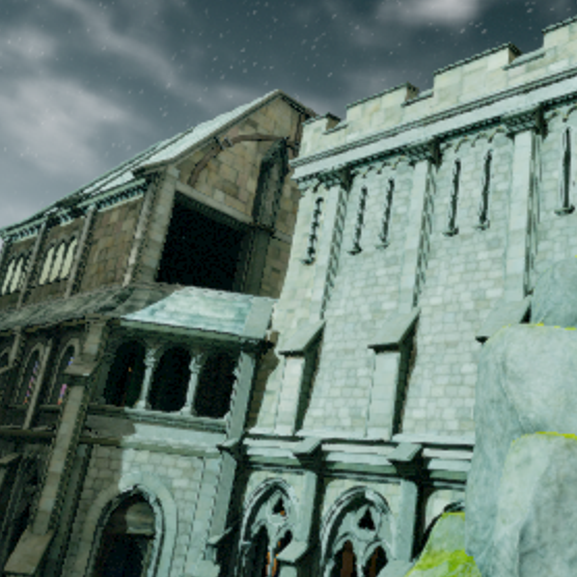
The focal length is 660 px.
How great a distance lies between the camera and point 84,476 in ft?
65.3

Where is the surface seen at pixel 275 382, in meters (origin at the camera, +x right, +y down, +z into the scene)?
(-0.26, 2.77, 19.90)

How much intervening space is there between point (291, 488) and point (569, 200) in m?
10.3

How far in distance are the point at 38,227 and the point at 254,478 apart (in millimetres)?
17260

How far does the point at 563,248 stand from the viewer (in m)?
14.3

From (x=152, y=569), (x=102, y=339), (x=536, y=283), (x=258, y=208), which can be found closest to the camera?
(x=536, y=283)

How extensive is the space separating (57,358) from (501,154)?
1525cm

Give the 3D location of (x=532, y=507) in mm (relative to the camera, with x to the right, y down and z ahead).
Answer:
(3750, 3338, 9711)

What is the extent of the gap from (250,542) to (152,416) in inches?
182

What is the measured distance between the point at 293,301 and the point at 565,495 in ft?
39.8

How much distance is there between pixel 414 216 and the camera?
17.8 meters

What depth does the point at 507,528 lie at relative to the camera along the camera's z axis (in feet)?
32.3

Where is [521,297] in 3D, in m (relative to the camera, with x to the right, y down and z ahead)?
(5.36, 0.20, 14.48)

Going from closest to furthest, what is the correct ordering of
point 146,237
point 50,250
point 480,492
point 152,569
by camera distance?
point 480,492 → point 152,569 → point 146,237 → point 50,250

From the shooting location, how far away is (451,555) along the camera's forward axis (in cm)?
1307

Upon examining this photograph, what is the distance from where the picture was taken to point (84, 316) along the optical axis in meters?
21.0

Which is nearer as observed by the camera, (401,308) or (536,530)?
(536,530)

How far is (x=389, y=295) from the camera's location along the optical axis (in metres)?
17.8

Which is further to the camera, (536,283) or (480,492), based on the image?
(536,283)

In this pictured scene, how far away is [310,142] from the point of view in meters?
22.6

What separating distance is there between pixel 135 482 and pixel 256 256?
31.3 ft

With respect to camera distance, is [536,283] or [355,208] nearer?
[536,283]

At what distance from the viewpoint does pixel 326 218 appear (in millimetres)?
20556
